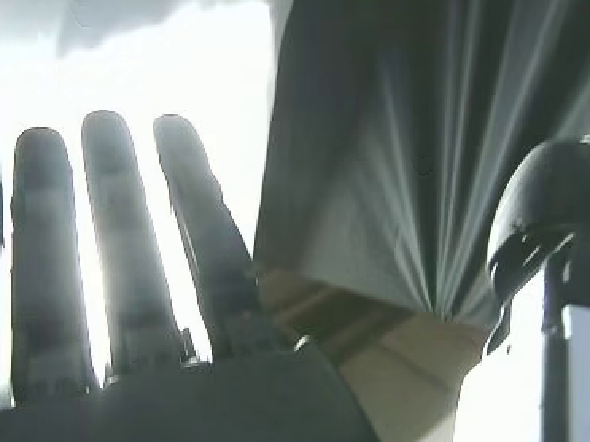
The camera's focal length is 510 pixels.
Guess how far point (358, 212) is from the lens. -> 85.4 centimetres
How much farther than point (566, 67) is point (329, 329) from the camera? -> 132.1 centimetres
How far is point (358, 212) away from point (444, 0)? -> 32.5 centimetres
